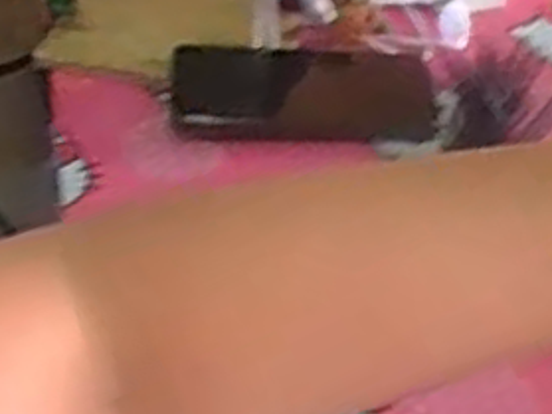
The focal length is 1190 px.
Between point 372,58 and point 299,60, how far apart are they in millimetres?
49

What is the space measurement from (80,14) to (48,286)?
51.3cm

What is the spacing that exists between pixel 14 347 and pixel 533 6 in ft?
2.08

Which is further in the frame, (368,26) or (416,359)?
(368,26)

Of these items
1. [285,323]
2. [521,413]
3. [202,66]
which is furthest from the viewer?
[202,66]

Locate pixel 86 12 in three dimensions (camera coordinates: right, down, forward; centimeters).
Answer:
(-12.5, -12.8, 79.0)

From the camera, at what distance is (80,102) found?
0.79 metres

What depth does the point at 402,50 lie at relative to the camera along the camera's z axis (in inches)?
31.34

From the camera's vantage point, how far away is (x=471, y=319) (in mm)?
324

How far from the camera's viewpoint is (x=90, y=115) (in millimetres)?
789

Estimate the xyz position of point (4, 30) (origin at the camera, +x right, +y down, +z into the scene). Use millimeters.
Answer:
(-171, -111, 755)

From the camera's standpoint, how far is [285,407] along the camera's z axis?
1.066 feet

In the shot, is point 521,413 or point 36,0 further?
point 36,0

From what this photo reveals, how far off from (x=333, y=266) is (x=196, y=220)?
1.50 inches

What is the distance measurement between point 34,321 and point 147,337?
2.9cm

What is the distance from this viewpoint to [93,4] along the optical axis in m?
0.79

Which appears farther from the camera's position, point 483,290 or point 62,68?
point 62,68

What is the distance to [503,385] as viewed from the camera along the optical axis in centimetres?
56.1

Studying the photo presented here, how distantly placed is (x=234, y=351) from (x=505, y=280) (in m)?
0.07

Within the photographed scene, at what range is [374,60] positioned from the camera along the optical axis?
784mm

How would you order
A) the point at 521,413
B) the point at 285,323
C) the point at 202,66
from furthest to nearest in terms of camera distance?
the point at 202,66
the point at 521,413
the point at 285,323

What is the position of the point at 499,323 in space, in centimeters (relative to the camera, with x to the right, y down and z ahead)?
(6.1, 3.2, 32.5)

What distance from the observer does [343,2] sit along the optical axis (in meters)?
0.78
